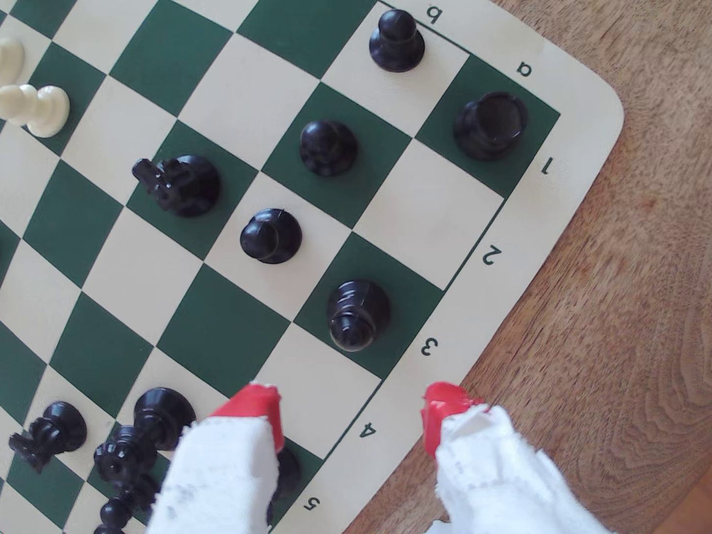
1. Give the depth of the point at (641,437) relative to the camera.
Depth: 20.2 centimetres.
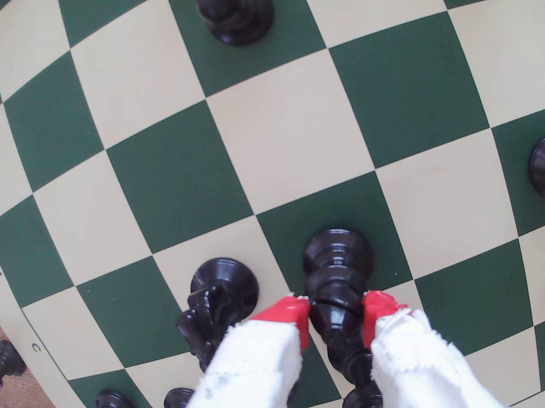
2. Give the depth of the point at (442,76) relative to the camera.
Depth: 12.1 centimetres.
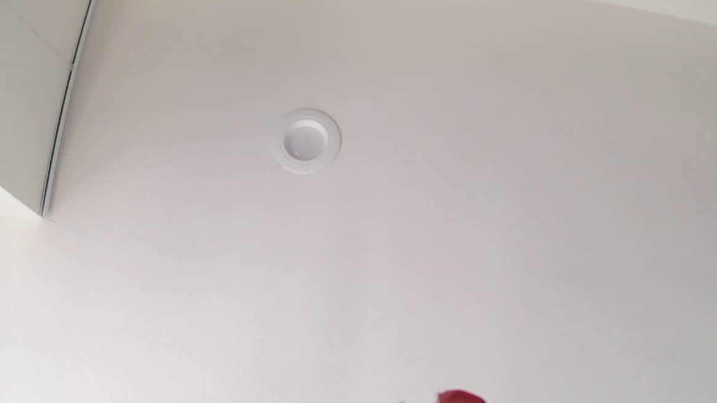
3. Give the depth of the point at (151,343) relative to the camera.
Depth: 48.2 centimetres.
